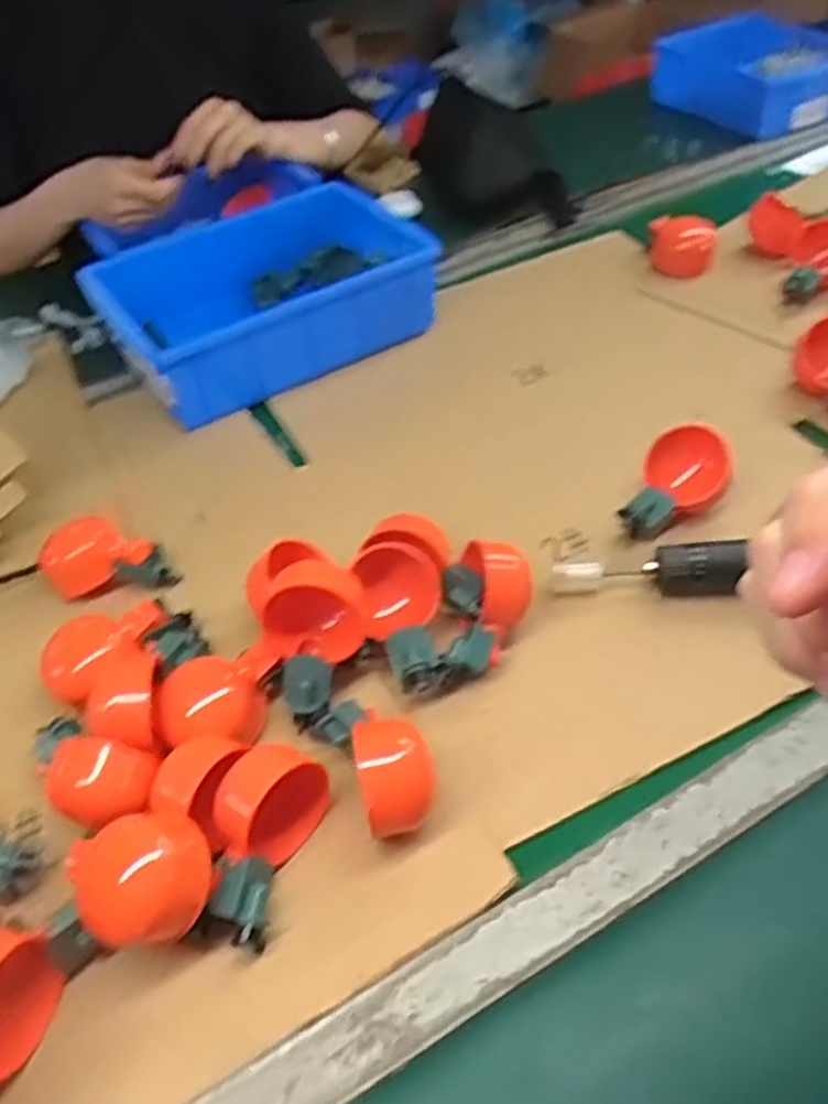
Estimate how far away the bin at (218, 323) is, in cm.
83.7
